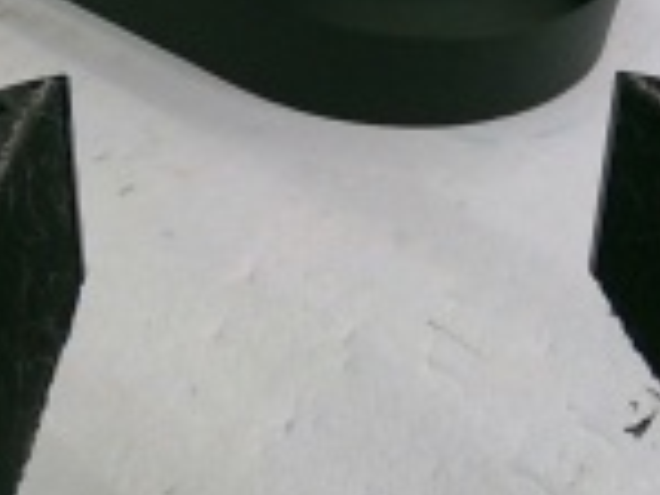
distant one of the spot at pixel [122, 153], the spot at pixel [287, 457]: The spot at pixel [122, 153]
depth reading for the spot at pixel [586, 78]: 0.301 m
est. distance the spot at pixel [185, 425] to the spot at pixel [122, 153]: 0.089 m
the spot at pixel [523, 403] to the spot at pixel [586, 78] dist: 0.132 m
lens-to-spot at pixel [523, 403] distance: 0.207 m
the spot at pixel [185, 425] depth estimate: 0.195 m
